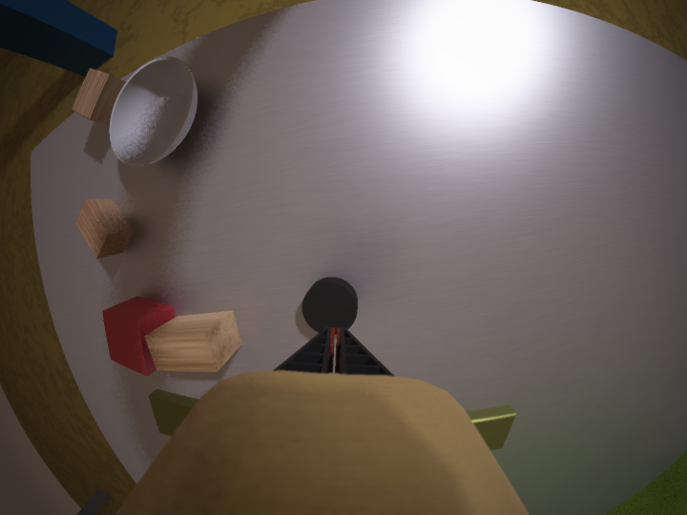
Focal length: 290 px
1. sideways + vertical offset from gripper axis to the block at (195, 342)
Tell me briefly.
About 97 millimetres to the left and 17 millimetres down.
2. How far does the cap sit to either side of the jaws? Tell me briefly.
About 4 millimetres to the left, I think.
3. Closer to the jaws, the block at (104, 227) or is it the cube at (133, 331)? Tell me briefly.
That's the cube.
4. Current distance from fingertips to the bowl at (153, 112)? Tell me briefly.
242 millimetres in a straight line.
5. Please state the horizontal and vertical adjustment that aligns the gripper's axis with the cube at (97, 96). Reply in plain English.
206 millimetres to the left and 180 millimetres up in the end effector's frame.
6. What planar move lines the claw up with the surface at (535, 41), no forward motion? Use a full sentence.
Move the gripper 173 millimetres to the right and 231 millimetres up.
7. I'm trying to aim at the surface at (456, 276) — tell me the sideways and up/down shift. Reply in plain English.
88 millimetres to the right and 25 millimetres up to line up with the surface at (456, 276).
